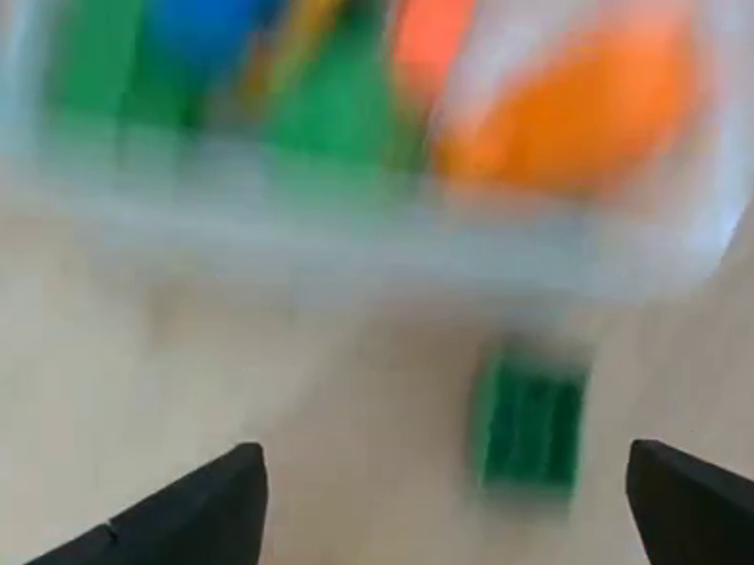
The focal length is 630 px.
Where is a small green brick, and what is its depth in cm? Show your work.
Position in the image: (529, 392)
Edges: (521, 486), (534, 360)
Apparent span = √((534 - 521)² + (486 - 360)²) = 127 px
Real span ≈ 4.0 cm
Depth = focal length · real span / apparent span = 630 · 4.0 / 127 = 19.8 cm
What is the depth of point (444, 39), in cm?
19.8
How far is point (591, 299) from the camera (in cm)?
23.2
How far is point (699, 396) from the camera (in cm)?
23.2
